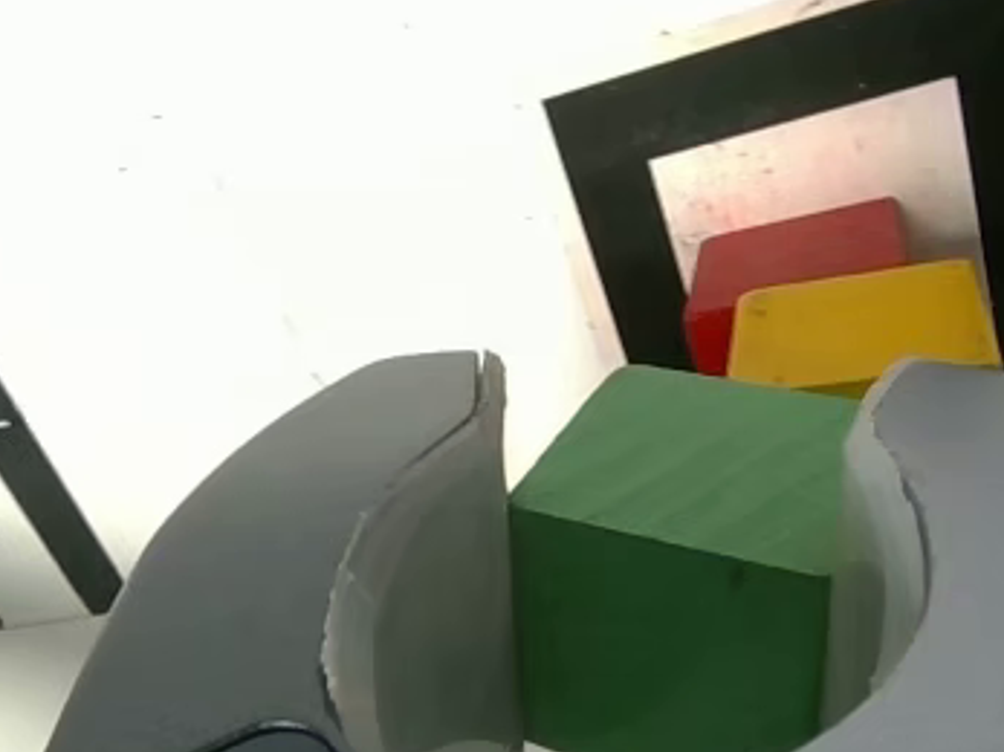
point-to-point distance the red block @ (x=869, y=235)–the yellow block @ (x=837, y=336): 4.9 cm
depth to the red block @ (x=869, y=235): 21.9 cm
